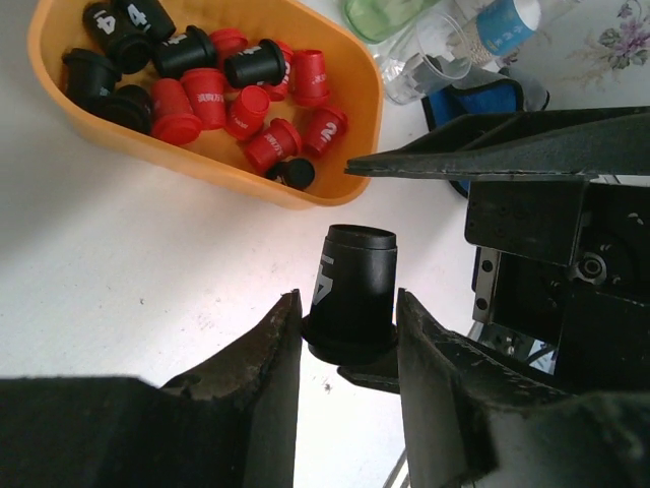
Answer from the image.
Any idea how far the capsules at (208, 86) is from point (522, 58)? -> Approximately 52.5 cm.
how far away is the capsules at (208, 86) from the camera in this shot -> Its depth is about 30.8 cm.
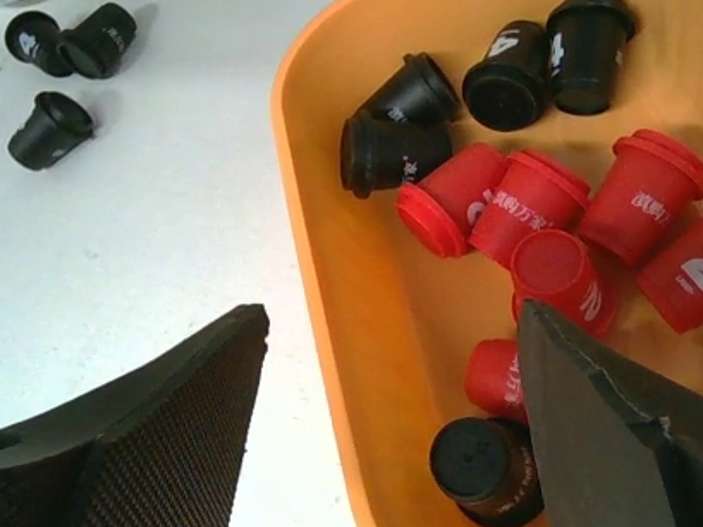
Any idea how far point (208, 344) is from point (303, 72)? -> Approximately 18.7 cm.
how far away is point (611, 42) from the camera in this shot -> Its depth is about 26.5 cm.
